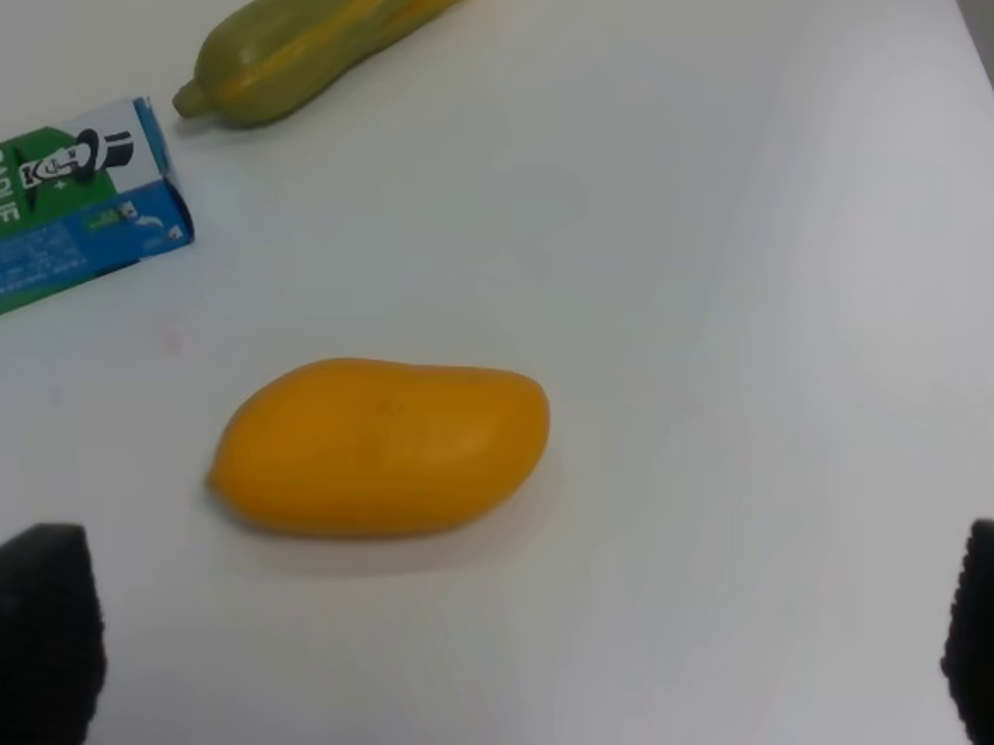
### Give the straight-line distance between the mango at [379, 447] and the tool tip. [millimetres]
235 millimetres.

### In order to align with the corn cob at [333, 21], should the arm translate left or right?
Left.

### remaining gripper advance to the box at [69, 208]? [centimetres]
33.1 centimetres.

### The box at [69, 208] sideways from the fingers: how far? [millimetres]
Left 190 millimetres.

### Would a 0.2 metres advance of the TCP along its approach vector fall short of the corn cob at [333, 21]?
Yes.

